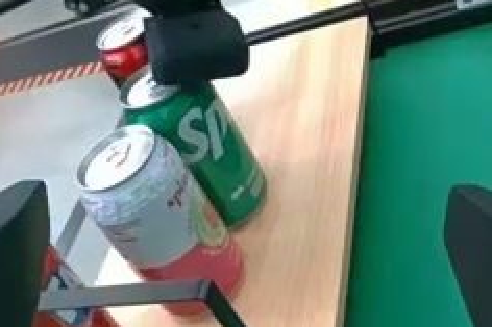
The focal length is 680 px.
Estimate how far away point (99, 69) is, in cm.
301.3
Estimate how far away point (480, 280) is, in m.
0.095
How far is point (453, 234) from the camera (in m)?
0.104
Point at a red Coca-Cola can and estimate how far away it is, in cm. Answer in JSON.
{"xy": [124, 55], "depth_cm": 52.8}
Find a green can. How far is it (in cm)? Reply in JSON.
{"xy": [184, 111], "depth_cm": 43.6}
